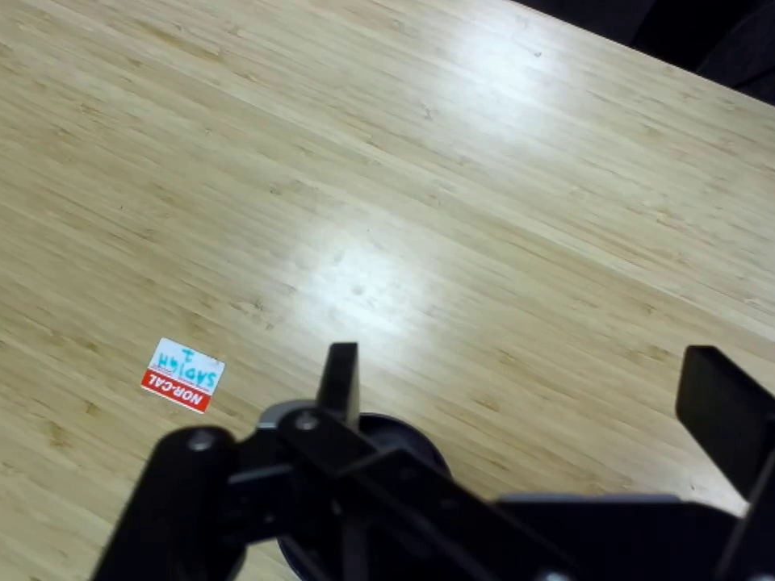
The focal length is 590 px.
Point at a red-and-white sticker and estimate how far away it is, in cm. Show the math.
Location: (183, 372)
Edges: (150, 360), (214, 389)
Span in pixels = sqrt((214 - 150)^2 + (389 - 360)^2) = 70 px
Physical span: about 5.0 cm
Depth = focal length * physical span / span in pixels = 590 * 5.0 / 70 = 42.1 cm
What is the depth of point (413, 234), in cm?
41.2
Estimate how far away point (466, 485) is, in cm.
38.4
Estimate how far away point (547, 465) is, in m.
0.382
